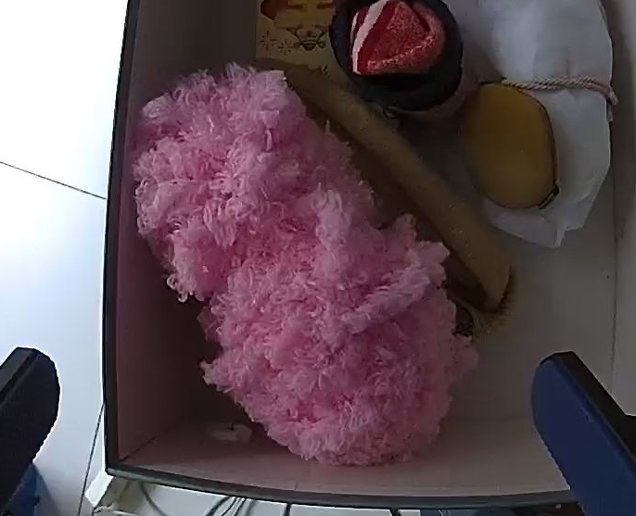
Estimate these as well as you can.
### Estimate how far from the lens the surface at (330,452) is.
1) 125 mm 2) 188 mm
2)

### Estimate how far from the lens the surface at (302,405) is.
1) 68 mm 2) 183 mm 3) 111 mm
2)

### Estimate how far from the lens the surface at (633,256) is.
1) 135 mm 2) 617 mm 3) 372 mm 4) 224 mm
4)

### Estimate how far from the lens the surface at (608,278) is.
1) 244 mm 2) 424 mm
1)

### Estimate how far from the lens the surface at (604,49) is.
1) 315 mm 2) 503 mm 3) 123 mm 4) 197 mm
4)

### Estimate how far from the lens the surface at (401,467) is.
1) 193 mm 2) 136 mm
1)

